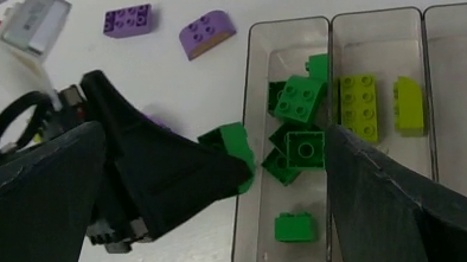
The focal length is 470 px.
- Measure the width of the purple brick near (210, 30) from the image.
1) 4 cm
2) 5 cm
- 1)
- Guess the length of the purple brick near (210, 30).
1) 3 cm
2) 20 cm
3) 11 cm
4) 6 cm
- 4)
